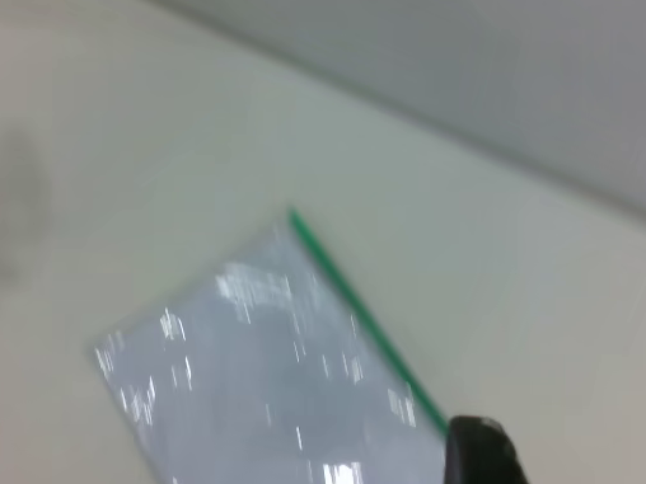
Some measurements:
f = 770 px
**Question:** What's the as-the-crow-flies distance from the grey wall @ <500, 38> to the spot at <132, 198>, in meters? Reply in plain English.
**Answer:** Measured point to point, the grey wall @ <500, 38> and the spot at <132, 198> are 0.324 m apart.

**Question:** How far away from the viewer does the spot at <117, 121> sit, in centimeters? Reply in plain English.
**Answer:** The camera is separated from the spot at <117, 121> by 69.6 cm.

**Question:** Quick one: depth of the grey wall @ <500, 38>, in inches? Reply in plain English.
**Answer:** Seen from the camera, the grey wall @ <500, 38> lies at a depth of 22.2 in.

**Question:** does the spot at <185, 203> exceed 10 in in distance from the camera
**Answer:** yes

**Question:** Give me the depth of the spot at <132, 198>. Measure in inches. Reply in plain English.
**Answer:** From where the picture was taken, the spot at <132, 198> is about 26.0 in away.

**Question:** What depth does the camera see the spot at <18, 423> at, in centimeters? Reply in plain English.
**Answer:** The spot at <18, 423> lies at roughly 58.1 cm from the camera.

